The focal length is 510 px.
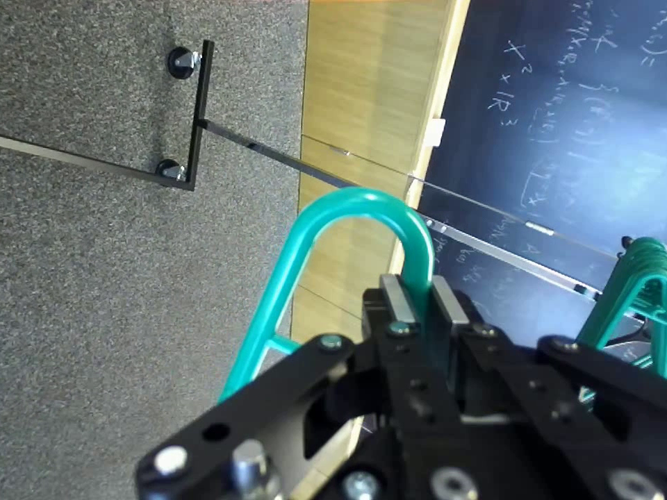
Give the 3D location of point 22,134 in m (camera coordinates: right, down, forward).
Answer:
(-0.826, -0.308, 1.347)

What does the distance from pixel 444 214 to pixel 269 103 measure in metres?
1.08

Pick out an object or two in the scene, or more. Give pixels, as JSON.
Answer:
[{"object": "hanger", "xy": [361, 197]}]

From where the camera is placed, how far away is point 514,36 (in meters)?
2.05

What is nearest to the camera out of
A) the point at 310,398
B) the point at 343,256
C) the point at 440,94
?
the point at 310,398

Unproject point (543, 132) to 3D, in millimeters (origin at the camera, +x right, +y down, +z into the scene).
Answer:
(898, -504, 2187)

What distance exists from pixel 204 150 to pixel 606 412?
2041 mm

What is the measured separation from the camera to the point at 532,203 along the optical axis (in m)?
2.39

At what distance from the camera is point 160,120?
1.74 meters

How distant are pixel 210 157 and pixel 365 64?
93.0 cm

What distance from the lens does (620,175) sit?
6.861ft

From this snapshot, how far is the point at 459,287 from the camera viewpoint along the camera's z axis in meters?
3.05

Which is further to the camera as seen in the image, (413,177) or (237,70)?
(413,177)

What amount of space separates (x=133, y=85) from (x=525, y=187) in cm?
172.2

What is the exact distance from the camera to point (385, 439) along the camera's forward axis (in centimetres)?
9.4

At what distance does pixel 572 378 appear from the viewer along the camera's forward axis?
117 millimetres

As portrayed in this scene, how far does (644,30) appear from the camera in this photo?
178.4cm

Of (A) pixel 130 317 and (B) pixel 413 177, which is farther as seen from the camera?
(B) pixel 413 177
